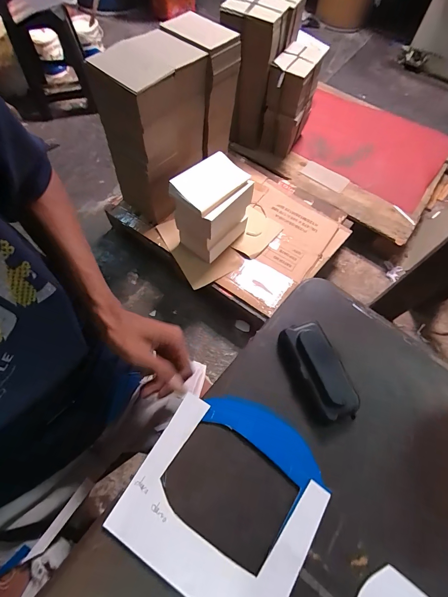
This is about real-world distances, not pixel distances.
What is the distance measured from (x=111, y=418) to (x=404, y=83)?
269.8 centimetres

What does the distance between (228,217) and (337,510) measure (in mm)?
993

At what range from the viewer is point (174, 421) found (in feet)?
1.002

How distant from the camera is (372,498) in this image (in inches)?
11.18

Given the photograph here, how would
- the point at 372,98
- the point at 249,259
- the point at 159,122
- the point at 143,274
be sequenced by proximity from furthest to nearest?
the point at 372,98 > the point at 143,274 > the point at 249,259 > the point at 159,122

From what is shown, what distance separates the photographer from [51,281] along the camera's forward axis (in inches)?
11.18

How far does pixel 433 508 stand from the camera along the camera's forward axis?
0.284 m

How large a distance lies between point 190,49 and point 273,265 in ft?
2.390

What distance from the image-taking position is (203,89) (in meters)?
0.974

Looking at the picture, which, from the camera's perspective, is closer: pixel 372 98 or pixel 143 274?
pixel 143 274

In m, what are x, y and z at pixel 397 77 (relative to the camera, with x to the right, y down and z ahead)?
(1.172, -1.491, 2.008)

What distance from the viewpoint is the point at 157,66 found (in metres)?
0.803

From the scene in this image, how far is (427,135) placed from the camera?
5.090 ft

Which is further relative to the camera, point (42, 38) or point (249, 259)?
point (42, 38)

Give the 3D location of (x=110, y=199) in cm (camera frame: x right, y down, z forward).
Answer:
(-57.1, -49.7, 149.8)

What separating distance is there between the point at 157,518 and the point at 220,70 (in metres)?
1.164

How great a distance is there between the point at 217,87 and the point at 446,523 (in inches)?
47.94

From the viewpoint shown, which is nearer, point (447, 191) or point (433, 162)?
point (433, 162)

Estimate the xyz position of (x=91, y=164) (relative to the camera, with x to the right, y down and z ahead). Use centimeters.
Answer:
(-69.9, -70.4, 156.8)

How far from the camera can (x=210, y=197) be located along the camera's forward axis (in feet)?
3.118

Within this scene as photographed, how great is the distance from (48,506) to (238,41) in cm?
120.2

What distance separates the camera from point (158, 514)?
0.883 feet

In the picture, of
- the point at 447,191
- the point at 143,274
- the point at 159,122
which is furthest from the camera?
the point at 447,191
